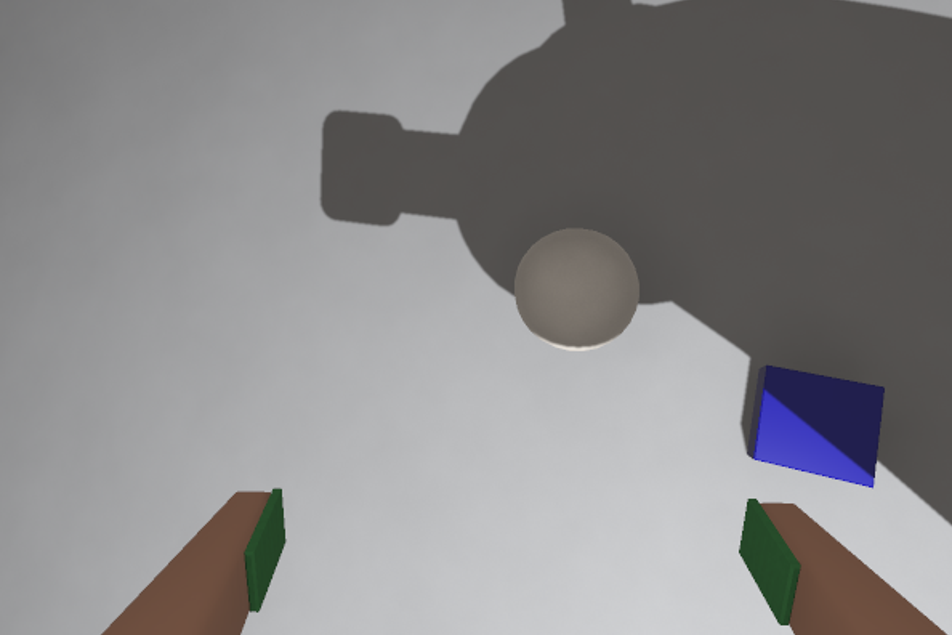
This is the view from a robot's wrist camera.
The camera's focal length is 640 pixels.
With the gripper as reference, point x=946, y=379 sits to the right.
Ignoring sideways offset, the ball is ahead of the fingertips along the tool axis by 155mm.
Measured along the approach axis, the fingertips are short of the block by 125mm.
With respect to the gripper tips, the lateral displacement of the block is 130mm right.
